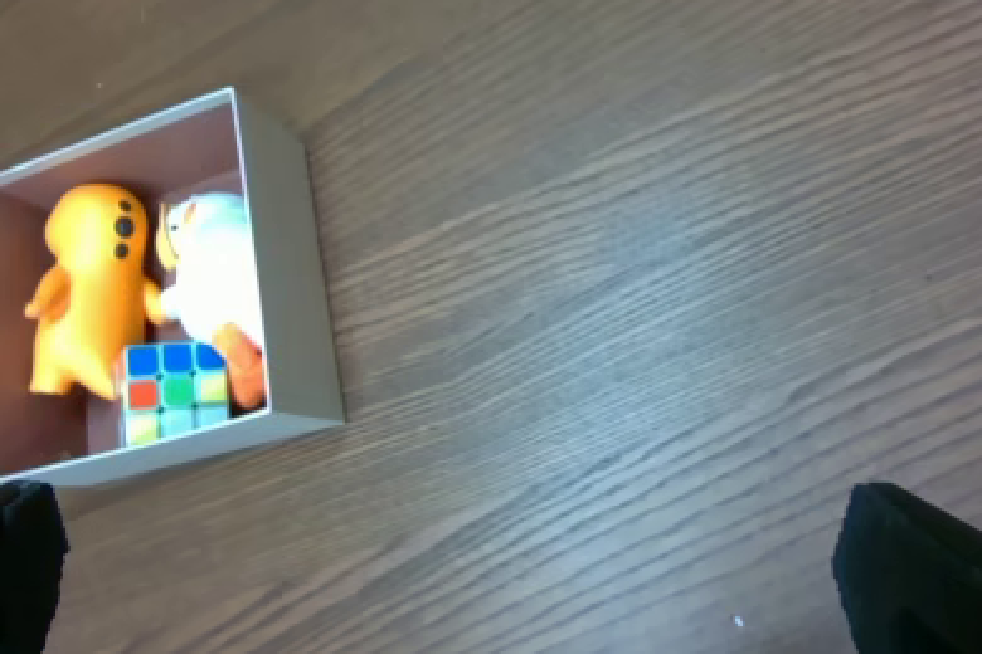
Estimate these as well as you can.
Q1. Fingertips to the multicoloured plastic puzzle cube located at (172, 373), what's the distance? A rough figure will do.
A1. approximately 41 centimetres

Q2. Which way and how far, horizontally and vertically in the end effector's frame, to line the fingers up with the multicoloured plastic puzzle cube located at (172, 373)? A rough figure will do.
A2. left 15 centimetres, down 20 centimetres

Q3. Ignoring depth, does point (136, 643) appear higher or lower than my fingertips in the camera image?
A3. lower

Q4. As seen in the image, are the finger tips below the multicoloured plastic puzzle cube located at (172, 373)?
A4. yes

